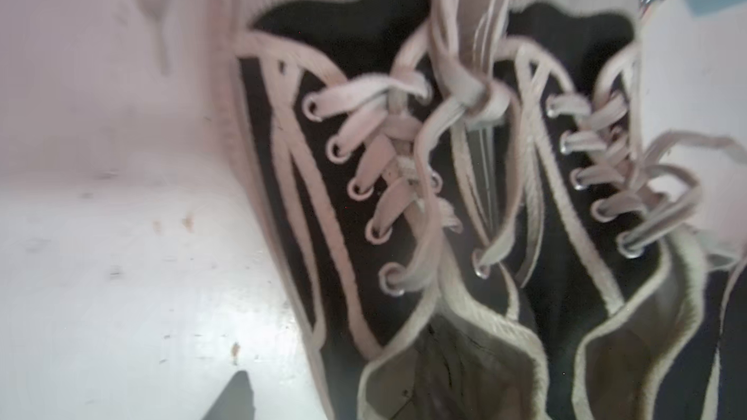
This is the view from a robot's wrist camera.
1. How far the fingers are from the shoe at column 335, row 3, in centimeters? Digits only.
11.4
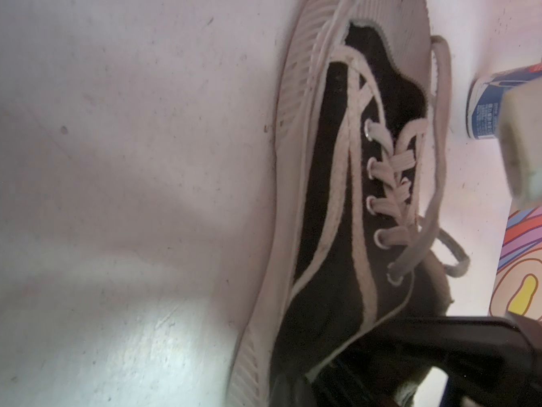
2. How far the fingers are from the shoe, in centimeters? Digits only.
5.0
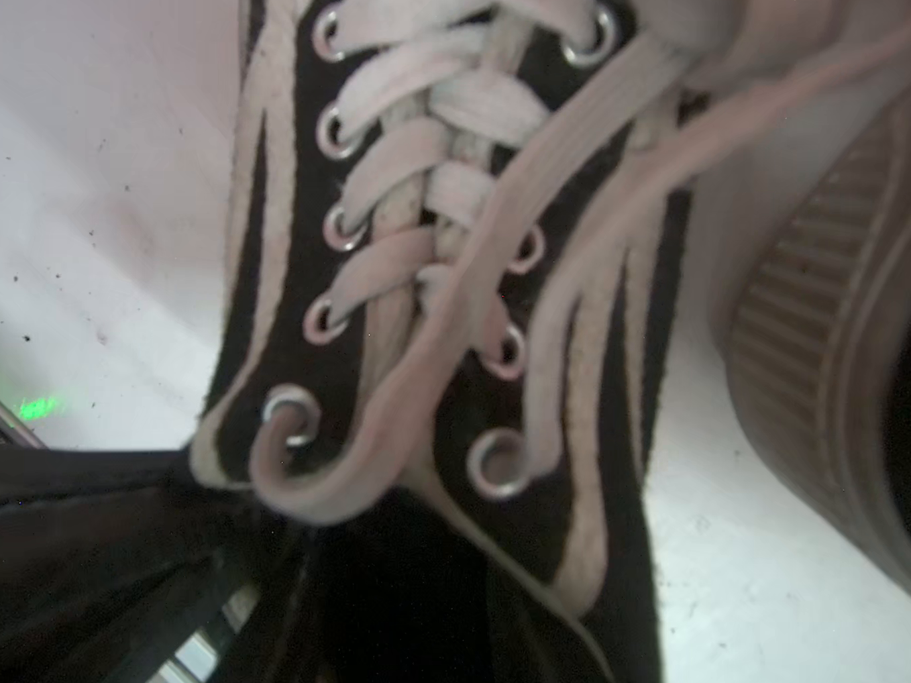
3. How far the fingers are from the green light, in centimeters? Digits only.
20.9
